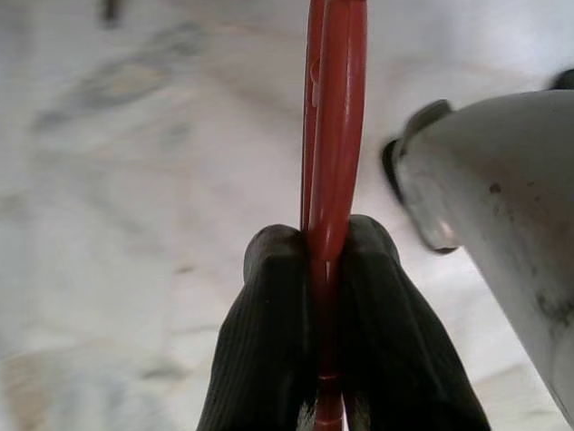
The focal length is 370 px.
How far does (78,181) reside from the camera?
0.771m

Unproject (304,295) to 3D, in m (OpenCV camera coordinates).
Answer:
(0.003, 0.014, 0.063)

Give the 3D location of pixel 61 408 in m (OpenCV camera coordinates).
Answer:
(-0.518, 0.443, 0.848)

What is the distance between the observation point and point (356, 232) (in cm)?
7.6

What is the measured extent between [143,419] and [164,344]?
21.1cm

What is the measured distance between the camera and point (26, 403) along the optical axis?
0.860 m

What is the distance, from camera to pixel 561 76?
53.0cm

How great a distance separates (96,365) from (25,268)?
26.2 cm

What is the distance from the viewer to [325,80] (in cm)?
6.7

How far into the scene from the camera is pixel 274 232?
81mm

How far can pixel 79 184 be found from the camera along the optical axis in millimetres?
771

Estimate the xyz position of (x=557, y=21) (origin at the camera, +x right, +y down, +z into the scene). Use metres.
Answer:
(0.380, -0.273, 0.513)

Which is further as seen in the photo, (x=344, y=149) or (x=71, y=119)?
(x=71, y=119)

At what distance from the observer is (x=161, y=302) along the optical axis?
77.4cm

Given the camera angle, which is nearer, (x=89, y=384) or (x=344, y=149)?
(x=344, y=149)

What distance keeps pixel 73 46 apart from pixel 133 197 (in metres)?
0.345

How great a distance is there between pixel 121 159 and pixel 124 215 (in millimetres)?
115

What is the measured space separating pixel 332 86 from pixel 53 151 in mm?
882

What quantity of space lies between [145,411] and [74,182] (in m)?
0.533

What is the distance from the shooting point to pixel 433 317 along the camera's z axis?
0.204ft

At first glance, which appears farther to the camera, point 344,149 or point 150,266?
point 150,266
